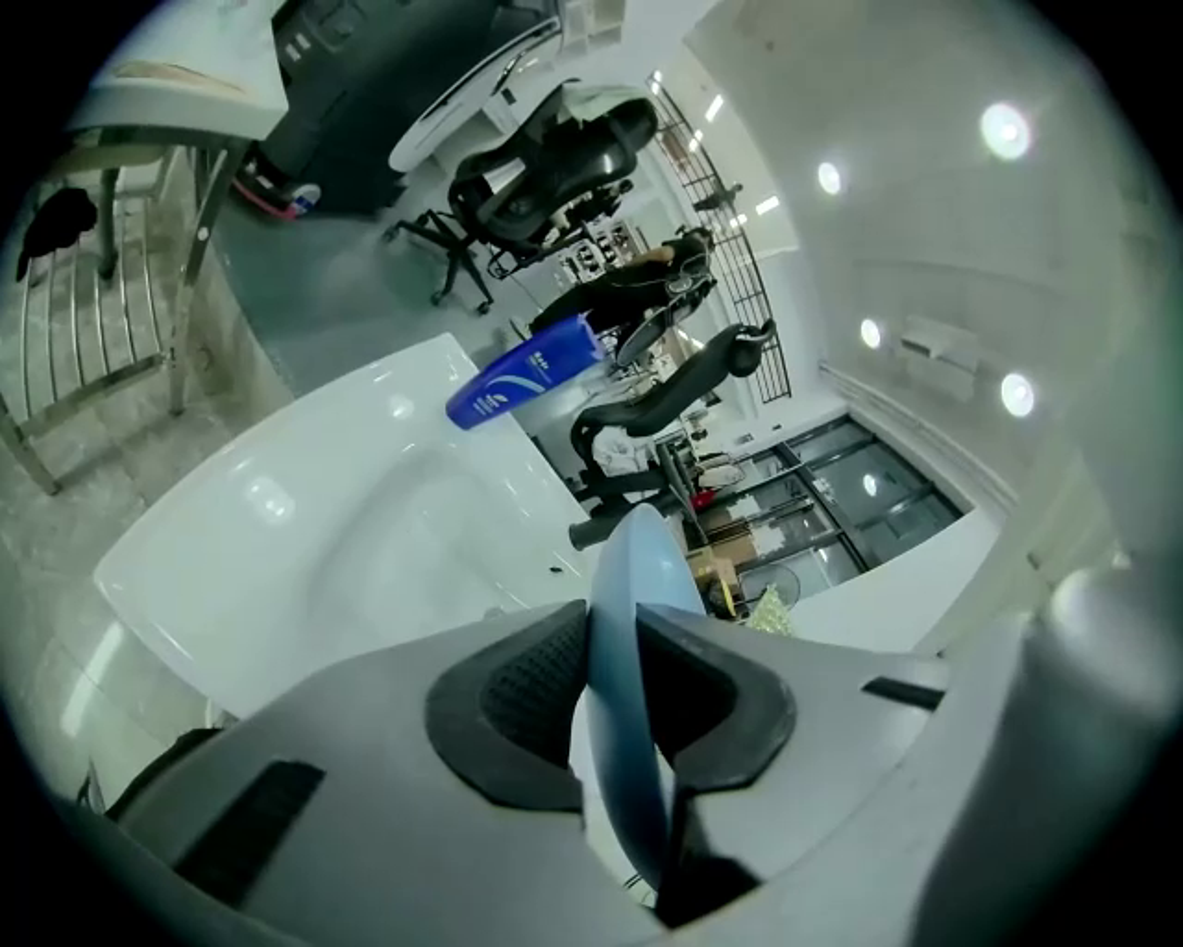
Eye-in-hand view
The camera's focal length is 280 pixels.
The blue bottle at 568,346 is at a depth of 24.2 centimeters.
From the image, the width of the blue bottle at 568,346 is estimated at 4.9 centimeters.
